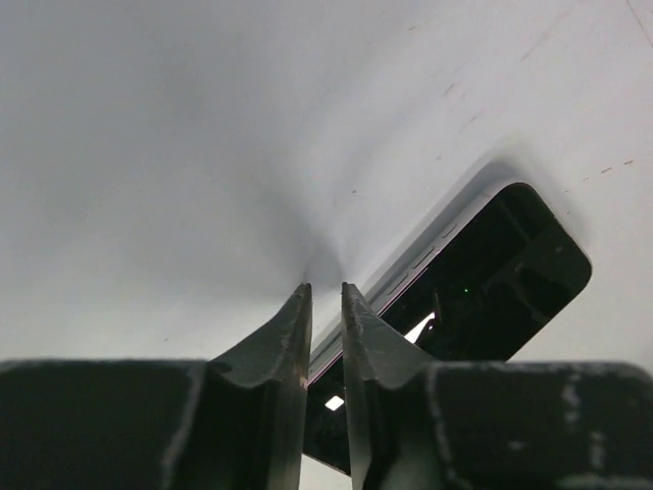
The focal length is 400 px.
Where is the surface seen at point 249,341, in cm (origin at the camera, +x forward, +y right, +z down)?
(9.3, -1.9, 2.2)

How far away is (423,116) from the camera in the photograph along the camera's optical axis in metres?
0.14

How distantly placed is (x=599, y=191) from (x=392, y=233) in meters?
0.10

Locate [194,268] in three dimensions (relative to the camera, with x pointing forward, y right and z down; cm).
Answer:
(13.8, -4.7, 0.7)

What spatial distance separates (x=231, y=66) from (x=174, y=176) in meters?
0.04

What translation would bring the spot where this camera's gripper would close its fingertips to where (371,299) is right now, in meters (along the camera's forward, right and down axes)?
(0.013, 0.019, 0.003)

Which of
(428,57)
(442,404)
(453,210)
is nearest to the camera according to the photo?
(442,404)

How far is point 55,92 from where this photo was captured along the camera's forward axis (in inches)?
4.30

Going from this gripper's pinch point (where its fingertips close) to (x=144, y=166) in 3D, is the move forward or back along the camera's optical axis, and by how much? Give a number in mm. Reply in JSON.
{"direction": "back", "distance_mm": 27}

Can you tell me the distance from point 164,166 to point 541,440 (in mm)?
122

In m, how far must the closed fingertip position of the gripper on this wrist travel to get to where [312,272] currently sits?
0.01

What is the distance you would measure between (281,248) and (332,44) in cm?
6.9

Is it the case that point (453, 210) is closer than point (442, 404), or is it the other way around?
point (442, 404)

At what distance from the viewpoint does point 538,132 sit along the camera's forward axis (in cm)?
15.3

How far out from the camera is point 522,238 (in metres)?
0.16

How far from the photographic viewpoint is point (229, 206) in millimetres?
133

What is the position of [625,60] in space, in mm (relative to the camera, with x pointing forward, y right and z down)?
(151, 113, -72)

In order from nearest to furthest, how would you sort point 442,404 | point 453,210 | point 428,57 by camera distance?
1. point 442,404
2. point 428,57
3. point 453,210

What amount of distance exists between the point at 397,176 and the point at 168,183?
78mm

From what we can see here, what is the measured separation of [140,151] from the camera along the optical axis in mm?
120

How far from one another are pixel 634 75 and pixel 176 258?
186 mm

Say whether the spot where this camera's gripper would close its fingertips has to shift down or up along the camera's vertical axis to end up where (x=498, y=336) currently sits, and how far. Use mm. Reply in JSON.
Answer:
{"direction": "down", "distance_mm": 22}

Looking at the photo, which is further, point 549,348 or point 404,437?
point 549,348

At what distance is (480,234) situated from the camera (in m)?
0.15

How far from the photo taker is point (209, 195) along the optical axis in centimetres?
13.0

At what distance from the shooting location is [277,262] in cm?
14.5
